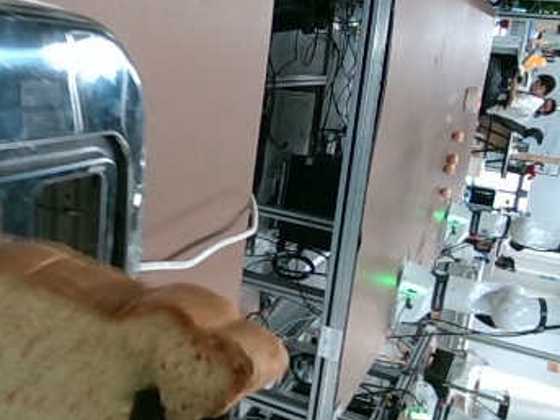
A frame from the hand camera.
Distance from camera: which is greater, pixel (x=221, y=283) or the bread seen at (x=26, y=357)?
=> It's pixel (x=221, y=283).
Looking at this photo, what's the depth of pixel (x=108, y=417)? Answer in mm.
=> Pixel (x=108, y=417) sits about 159 millimetres away.
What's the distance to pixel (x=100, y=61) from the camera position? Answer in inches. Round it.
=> I'd estimate 8 inches.
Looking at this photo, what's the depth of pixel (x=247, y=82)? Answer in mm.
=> Its depth is about 746 millimetres.
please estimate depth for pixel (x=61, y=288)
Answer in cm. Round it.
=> Roughly 16 centimetres.
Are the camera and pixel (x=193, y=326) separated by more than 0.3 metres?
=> no
